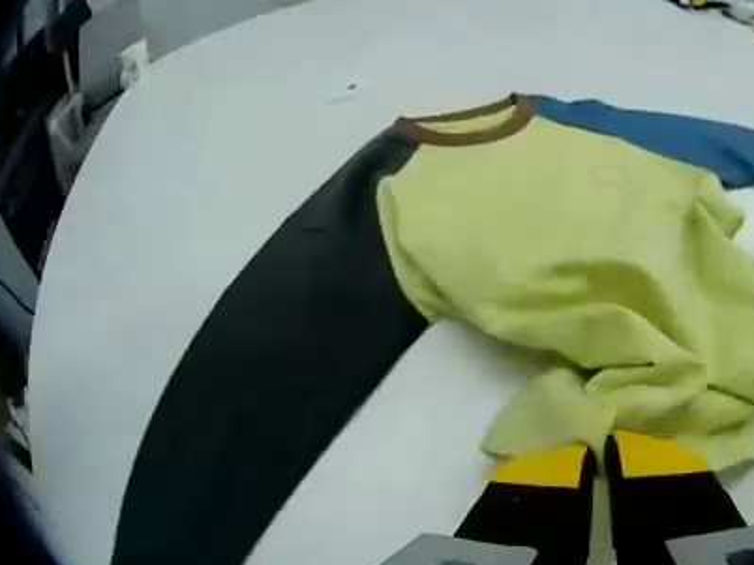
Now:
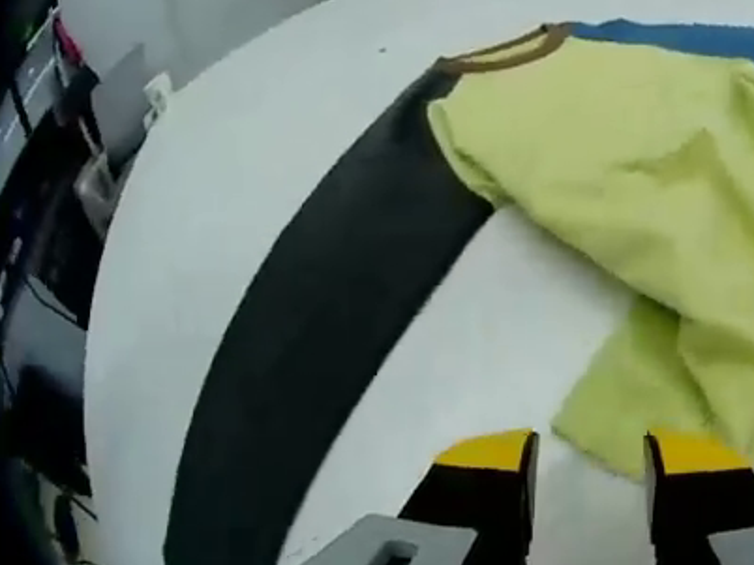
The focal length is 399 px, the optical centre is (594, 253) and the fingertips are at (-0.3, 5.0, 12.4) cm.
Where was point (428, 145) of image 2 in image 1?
[373, 231]
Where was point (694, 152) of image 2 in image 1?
[634, 274]
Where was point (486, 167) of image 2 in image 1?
[427, 270]
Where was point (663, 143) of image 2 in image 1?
[605, 259]
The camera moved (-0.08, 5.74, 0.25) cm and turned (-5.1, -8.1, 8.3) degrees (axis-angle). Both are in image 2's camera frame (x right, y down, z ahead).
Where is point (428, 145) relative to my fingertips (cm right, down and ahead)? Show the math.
Match in image 1: (373, 231)
Lens distortion: too large to triangulate
Estimated depth ≈ 25.6 cm
Right of the camera ≈ -11.7 cm
Down from the camera ≈ -7.6 cm
Offset = (right, down, depth) - fingertips = (-11.7, -7.6, 25.6) - (-0.3, 5.0, 12.4) = (-11.4, -12.6, 13.2) cm
Is that point where the fingertips would close? no
